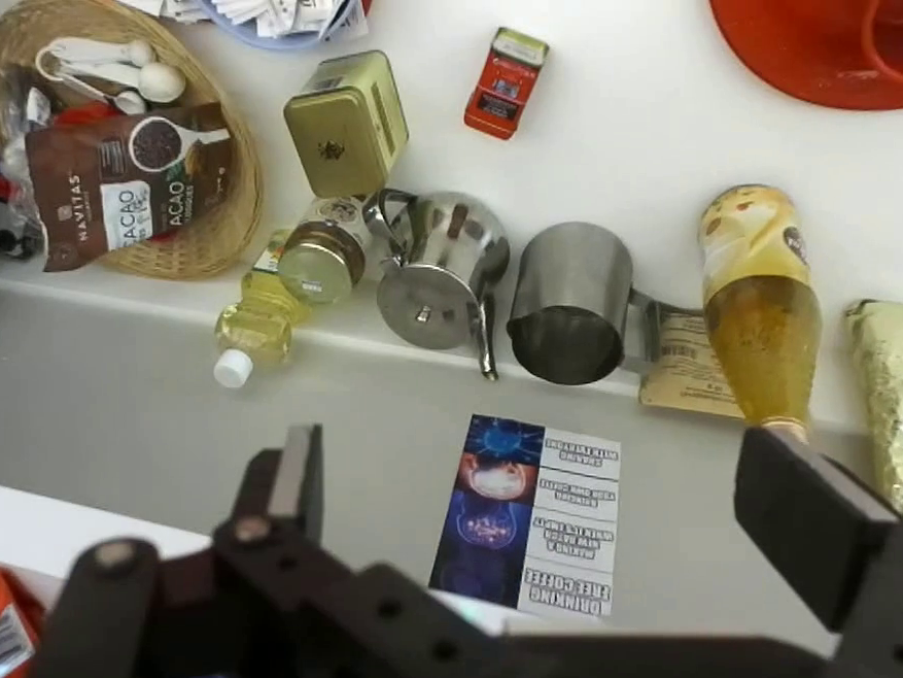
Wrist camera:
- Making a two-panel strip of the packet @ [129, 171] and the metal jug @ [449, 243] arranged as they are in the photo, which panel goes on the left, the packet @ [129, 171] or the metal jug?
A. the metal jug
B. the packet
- B.
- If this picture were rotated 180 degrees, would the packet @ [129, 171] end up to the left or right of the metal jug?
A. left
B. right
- B.
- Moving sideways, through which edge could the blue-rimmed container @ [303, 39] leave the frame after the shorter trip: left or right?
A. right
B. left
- B.
